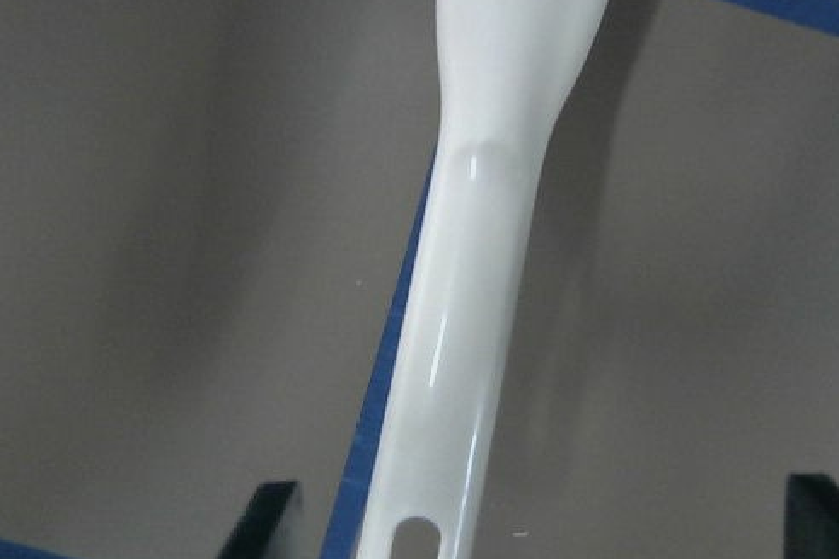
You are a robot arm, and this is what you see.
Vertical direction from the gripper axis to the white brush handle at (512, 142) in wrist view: up
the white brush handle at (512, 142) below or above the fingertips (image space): above
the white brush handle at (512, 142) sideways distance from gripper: left by 0.5 cm
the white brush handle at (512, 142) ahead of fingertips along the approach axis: 1.7 cm
